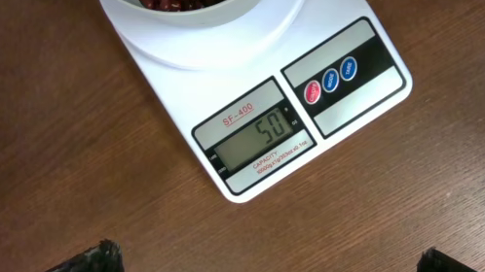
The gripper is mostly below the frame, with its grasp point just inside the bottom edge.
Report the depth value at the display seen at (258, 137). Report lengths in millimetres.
214
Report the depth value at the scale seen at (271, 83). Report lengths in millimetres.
211
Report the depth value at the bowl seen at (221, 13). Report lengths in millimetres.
165
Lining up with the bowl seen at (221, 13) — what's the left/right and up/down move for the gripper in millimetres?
left: 28 / up: 66
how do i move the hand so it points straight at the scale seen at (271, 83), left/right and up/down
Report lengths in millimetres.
left: 2 / up: 21
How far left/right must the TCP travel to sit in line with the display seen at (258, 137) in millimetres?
left: 11
